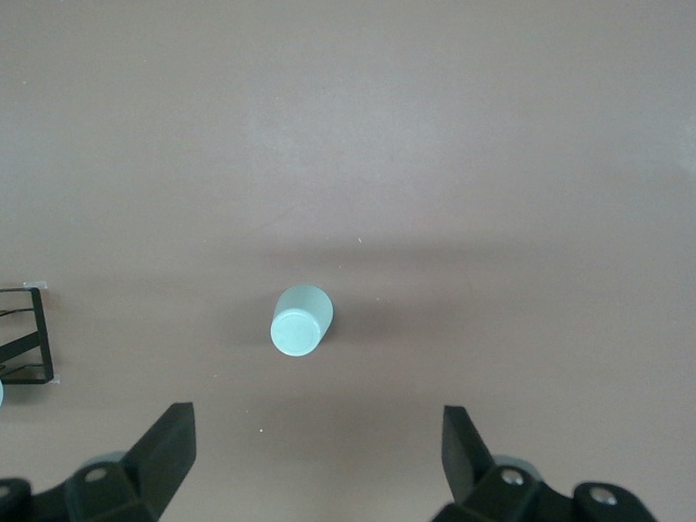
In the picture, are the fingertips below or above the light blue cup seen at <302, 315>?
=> below
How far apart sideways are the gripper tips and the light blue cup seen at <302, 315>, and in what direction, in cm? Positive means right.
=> -3.9
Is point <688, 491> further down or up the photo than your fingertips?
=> down
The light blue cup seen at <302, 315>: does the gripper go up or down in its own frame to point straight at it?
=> down
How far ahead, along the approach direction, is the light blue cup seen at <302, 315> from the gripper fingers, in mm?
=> 301
